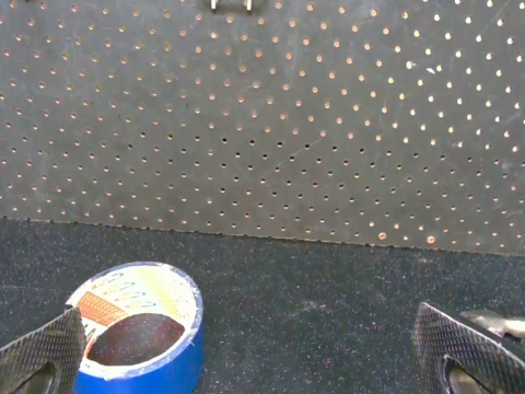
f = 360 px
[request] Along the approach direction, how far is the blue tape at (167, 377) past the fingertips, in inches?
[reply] About 2.2 inches
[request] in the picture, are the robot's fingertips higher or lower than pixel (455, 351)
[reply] Higher
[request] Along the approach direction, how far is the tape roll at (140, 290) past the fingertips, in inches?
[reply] About 5.2 inches
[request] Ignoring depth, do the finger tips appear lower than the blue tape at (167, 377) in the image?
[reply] No
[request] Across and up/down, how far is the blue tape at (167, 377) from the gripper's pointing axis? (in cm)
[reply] Left 4.7 centimetres, down 10.8 centimetres
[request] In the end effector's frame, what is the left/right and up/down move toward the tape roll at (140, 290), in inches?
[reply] Left 3.4 inches, down 4.5 inches
